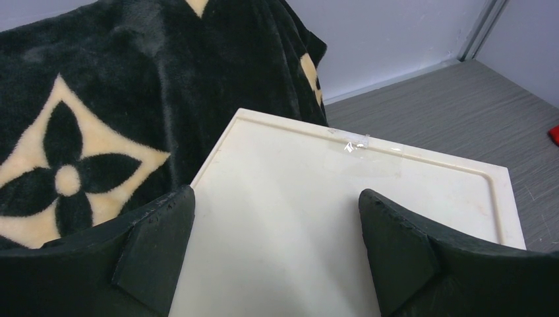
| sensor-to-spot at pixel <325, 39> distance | 51 centimetres |
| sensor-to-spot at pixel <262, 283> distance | 12 centimetres |
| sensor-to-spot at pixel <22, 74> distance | 22 centimetres |
